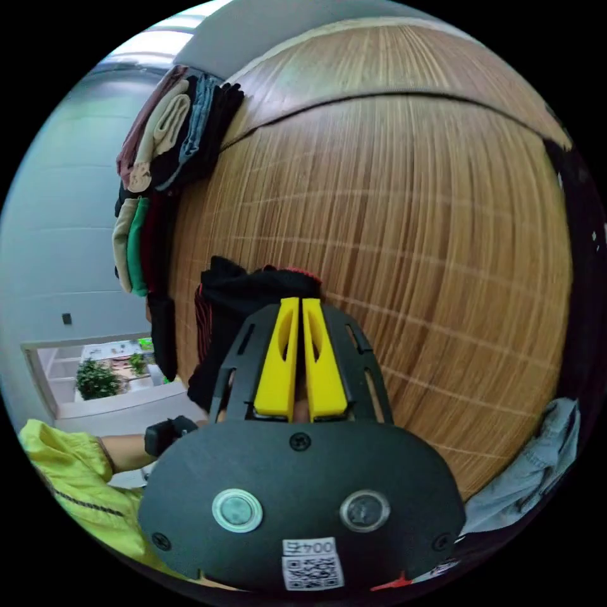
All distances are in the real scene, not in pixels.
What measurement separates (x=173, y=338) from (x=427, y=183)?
65.7 cm

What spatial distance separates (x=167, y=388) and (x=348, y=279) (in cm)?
251.8

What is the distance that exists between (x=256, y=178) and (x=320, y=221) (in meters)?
0.152

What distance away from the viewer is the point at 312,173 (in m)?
0.170

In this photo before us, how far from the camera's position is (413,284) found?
12.7 cm

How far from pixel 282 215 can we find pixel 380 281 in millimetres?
141

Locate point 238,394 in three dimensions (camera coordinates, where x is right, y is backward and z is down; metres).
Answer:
(-0.026, -0.062, 0.034)

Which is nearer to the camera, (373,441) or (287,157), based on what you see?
(373,441)

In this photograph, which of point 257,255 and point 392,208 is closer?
point 392,208

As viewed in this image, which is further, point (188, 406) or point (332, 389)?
point (188, 406)

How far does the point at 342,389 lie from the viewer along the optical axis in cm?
6.5

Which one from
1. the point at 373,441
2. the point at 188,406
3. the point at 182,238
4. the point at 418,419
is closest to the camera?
the point at 373,441

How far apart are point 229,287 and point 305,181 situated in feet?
0.535

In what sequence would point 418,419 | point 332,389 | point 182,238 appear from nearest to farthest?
1. point 332,389
2. point 418,419
3. point 182,238

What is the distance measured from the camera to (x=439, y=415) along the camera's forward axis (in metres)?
0.112

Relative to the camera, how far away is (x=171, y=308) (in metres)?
0.444

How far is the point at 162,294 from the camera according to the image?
507 mm

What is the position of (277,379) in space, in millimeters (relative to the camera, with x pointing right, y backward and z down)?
(-12, -68, 29)

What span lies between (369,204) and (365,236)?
0.032 m

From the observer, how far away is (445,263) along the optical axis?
11.0 cm

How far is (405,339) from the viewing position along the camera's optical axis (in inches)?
5.21

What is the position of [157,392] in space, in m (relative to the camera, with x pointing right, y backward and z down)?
(-1.786, -1.535, 1.019)

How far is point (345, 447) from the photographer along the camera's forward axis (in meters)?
0.043
